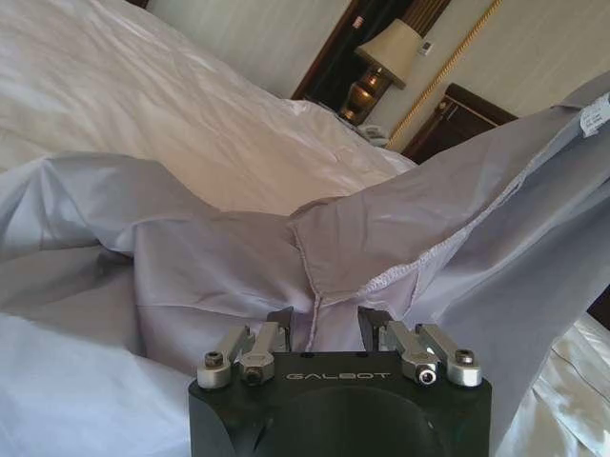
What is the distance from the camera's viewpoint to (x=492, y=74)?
2.231m

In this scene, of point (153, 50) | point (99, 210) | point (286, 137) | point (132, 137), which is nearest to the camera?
point (99, 210)

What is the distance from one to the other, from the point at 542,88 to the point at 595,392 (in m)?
1.776

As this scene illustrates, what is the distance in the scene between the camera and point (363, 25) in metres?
3.528

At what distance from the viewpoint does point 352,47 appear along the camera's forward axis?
3.595 m

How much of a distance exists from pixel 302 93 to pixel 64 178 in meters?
3.767

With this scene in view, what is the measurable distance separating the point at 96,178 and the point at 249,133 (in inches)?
27.64

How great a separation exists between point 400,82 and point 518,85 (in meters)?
0.755

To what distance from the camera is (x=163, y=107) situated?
0.698m

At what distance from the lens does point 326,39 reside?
12.077 ft

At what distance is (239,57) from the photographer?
3.487 metres

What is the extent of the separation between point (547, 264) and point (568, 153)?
9.0 centimetres

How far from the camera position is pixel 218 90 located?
1111 mm

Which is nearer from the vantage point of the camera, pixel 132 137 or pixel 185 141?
pixel 132 137

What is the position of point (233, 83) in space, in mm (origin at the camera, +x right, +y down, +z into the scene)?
(-278, -567, 1405)

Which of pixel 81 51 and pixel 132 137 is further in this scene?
pixel 81 51

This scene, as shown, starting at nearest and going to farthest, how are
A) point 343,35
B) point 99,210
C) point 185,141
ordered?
point 99,210 < point 185,141 < point 343,35

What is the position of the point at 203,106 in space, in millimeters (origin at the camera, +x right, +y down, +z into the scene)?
(-242, -299, 873)

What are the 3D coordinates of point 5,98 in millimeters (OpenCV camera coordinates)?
(-356, -160, 439)

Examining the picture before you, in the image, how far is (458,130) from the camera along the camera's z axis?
2254 mm

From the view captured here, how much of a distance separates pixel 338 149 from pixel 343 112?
1.438 meters

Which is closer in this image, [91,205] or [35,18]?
[91,205]

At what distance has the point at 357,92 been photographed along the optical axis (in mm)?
2668
